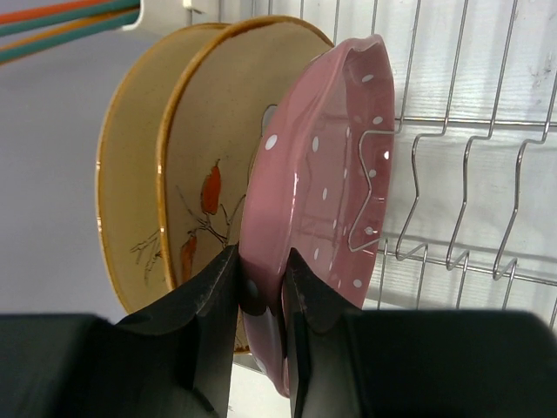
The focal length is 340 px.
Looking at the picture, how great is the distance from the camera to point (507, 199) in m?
0.26

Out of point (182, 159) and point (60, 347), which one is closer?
point (60, 347)

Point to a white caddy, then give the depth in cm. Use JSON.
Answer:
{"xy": [165, 13], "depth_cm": 20.6}

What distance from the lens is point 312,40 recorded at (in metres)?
0.19

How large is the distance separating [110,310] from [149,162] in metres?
0.22

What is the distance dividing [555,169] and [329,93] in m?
0.21

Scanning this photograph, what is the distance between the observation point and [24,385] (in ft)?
0.10

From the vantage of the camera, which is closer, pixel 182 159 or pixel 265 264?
pixel 265 264

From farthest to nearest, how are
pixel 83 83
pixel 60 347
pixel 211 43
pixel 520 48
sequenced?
1. pixel 83 83
2. pixel 520 48
3. pixel 211 43
4. pixel 60 347

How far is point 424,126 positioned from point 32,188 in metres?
0.30

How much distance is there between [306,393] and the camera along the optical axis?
6.6 cm

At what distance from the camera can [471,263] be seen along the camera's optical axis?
27.7 centimetres

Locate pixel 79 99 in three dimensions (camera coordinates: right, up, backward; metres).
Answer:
(-0.153, 0.090, -0.265)

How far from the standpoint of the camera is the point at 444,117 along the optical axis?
26.6 cm

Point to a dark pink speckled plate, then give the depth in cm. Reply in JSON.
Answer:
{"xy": [322, 174], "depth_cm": 20.2}

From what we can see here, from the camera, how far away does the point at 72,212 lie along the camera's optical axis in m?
0.28

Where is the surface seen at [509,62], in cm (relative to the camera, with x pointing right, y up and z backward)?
(16.9, 10.9, -24.1)

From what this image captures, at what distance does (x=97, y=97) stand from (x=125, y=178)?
0.543ft

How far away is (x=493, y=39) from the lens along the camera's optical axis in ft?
0.80
